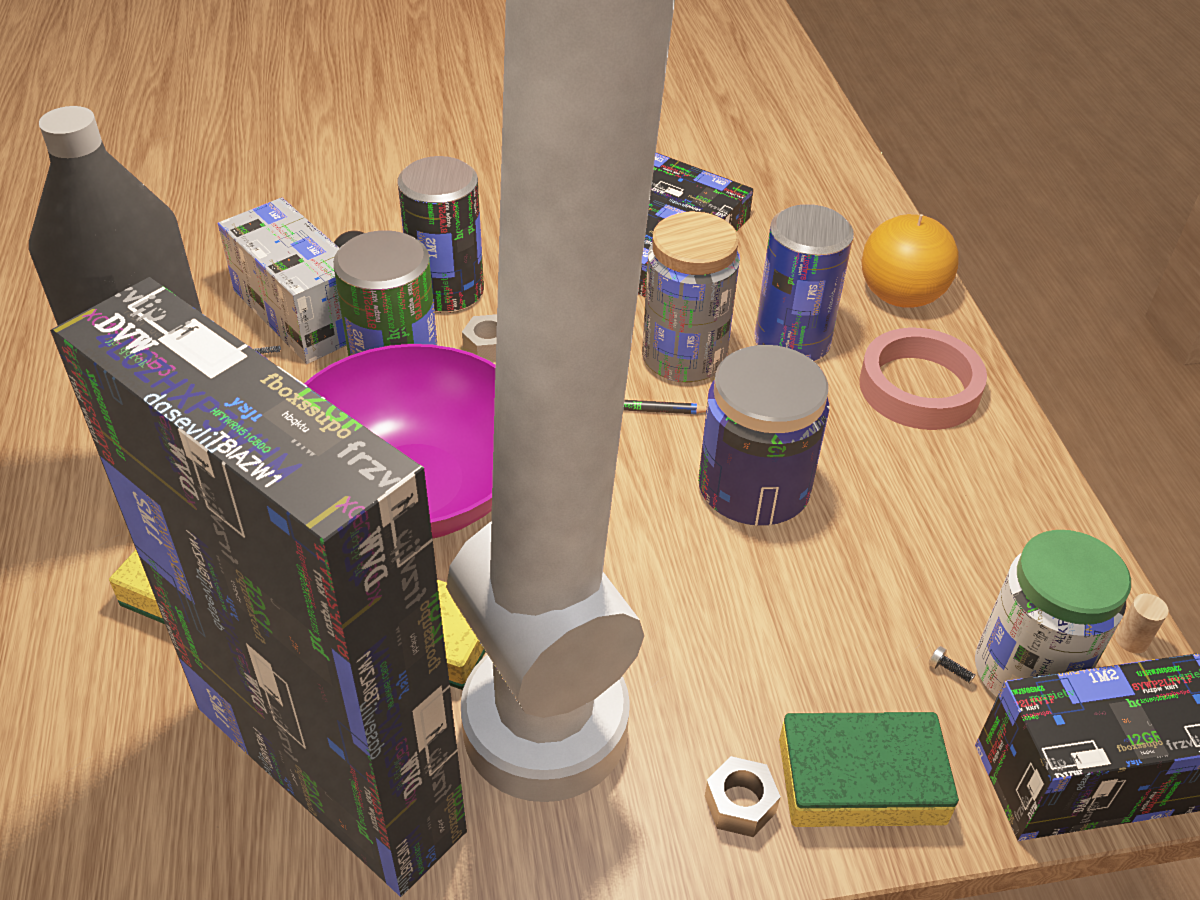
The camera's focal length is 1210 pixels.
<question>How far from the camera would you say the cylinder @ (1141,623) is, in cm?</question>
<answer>80.7cm</answer>
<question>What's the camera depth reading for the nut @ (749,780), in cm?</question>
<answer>74.2cm</answer>
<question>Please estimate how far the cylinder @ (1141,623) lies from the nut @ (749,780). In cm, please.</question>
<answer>29.0cm</answer>
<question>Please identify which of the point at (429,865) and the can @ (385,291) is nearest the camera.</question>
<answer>the point at (429,865)</answer>
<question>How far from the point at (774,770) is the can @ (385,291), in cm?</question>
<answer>45.1cm</answer>
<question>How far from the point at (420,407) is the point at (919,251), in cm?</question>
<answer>44.1cm</answer>
